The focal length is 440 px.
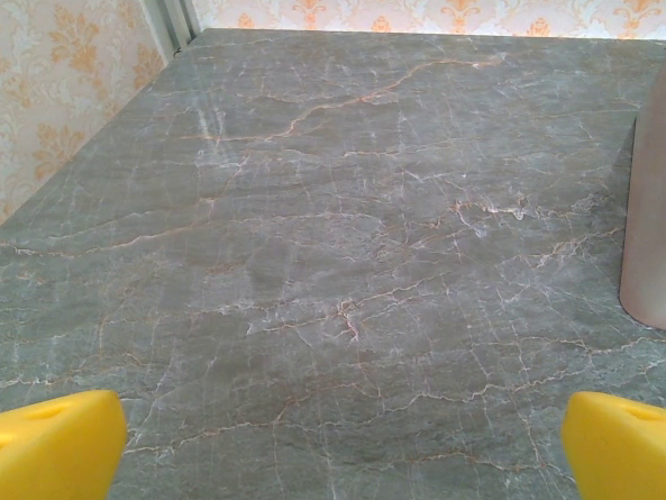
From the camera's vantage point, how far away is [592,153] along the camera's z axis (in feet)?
0.856

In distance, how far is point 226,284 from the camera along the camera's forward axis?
0.222m

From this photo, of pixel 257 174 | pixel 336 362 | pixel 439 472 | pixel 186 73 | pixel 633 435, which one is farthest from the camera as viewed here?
pixel 186 73

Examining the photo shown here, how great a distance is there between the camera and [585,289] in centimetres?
19.9

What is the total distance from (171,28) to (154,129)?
191mm

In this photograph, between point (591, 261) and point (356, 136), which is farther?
point (356, 136)

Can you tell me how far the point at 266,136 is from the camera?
0.998 ft

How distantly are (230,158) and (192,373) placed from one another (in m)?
0.151

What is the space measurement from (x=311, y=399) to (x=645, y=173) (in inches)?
7.58

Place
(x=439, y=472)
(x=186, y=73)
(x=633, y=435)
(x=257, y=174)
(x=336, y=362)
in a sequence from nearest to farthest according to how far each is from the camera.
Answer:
(x=633, y=435)
(x=439, y=472)
(x=336, y=362)
(x=257, y=174)
(x=186, y=73)

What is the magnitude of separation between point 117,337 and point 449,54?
1.050 ft

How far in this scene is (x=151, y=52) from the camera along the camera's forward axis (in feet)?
1.484

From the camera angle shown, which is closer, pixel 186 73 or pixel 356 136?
pixel 356 136

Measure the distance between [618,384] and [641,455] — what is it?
11.7cm

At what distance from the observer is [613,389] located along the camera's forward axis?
16.8 cm

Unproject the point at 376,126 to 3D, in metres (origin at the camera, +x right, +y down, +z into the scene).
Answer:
(0.030, -0.084, 0.300)

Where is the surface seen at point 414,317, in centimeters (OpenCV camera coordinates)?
(3.7, 3.0, 19.9)

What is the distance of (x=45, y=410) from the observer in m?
0.082

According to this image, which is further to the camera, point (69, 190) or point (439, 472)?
point (69, 190)

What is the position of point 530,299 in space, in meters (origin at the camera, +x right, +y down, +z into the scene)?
(0.090, 0.022, 0.199)

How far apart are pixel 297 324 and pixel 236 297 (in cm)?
3.5

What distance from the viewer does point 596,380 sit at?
0.563 ft

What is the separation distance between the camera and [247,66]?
378 millimetres
